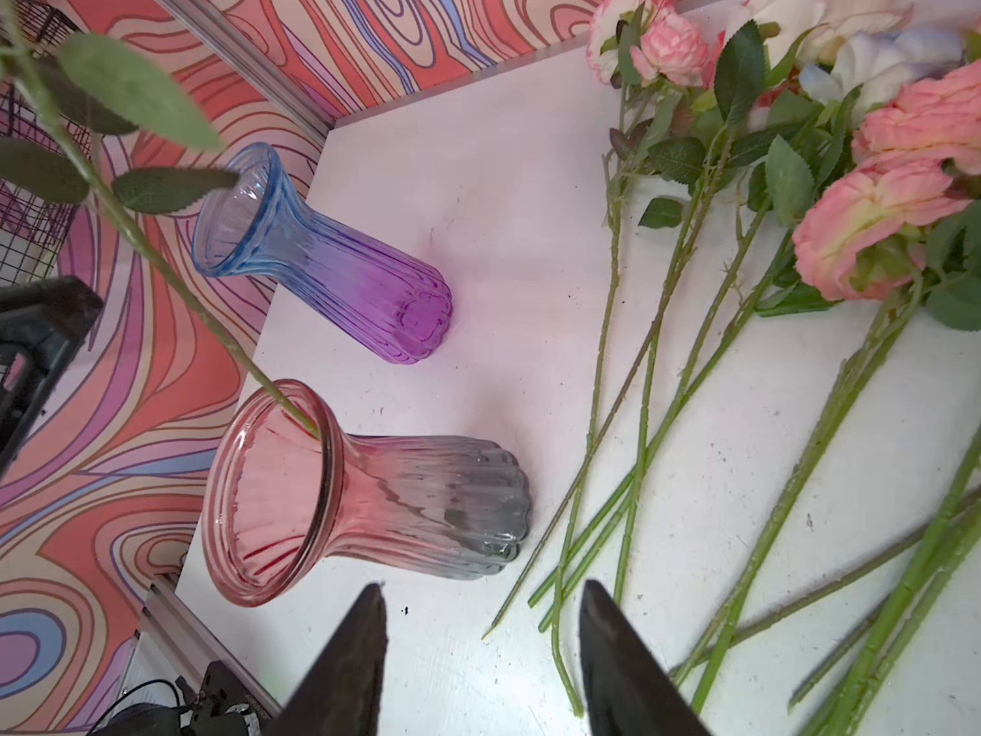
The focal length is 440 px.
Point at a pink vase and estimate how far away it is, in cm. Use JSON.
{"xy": [409, 502], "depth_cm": 25.9}
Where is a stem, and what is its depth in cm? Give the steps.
Position in the image: (900, 306)
Opposite edges: (719, 634), (907, 287)
Span in the image = √((907 − 719)² + (634 − 287)²) = 395 px
True span ≈ 21.9 cm
Depth = focal length × true span / span in the image = 440 × 21.9 / 395 = 24.4 cm
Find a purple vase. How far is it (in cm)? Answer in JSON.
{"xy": [370, 287], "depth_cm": 38.1}
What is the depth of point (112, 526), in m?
0.60
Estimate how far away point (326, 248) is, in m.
0.35
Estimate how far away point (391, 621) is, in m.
0.40
